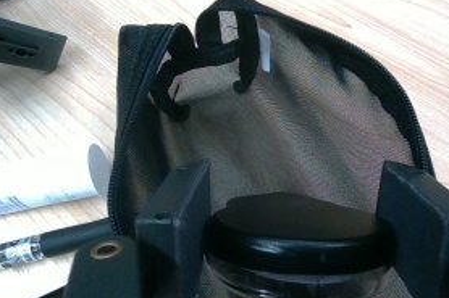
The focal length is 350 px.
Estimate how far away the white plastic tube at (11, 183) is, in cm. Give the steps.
Actual size ≈ 2.3 cm
Opposite edges: (8, 164), (17, 210)
Size in pixels = √((17 − 8)² + (210 − 164)²) = 47 px
Depth = focal length × actual size / size in pixels = 350 × 2.3 / 47 = 17.1 cm
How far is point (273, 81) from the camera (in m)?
0.200
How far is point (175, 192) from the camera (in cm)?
8.2
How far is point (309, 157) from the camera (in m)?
0.190
